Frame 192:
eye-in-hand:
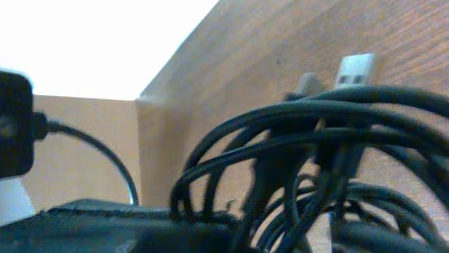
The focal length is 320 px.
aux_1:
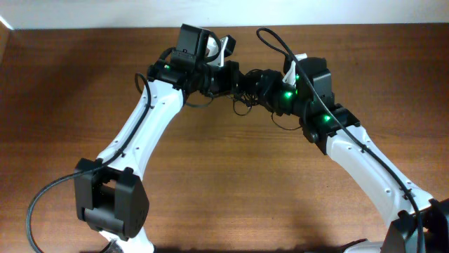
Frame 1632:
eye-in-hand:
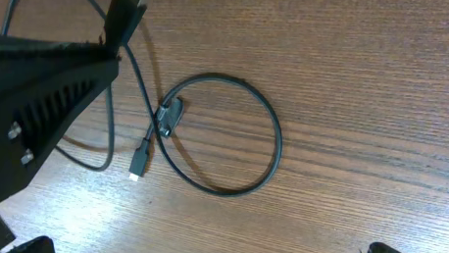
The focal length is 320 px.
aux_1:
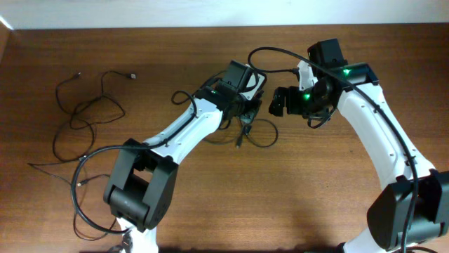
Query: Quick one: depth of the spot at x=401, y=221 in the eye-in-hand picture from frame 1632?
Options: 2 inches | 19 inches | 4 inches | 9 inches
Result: 9 inches
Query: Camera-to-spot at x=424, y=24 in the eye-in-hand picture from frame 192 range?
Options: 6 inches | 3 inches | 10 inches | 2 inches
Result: 10 inches
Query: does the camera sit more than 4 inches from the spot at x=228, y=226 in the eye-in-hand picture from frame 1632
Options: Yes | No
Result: Yes
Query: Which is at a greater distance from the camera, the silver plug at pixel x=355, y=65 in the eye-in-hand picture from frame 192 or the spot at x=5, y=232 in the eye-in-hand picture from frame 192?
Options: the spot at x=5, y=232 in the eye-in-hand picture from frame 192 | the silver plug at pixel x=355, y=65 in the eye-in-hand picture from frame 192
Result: the silver plug at pixel x=355, y=65 in the eye-in-hand picture from frame 192
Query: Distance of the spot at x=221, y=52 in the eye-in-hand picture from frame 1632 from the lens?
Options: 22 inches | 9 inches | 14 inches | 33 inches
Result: 9 inches
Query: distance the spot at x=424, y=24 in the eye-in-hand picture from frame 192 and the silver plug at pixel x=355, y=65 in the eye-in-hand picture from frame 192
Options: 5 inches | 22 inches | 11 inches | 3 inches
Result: 3 inches
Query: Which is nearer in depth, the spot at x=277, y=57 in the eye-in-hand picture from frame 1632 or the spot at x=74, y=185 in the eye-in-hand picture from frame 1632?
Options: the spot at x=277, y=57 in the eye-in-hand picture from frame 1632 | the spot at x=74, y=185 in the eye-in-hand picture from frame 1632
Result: the spot at x=277, y=57 in the eye-in-hand picture from frame 1632
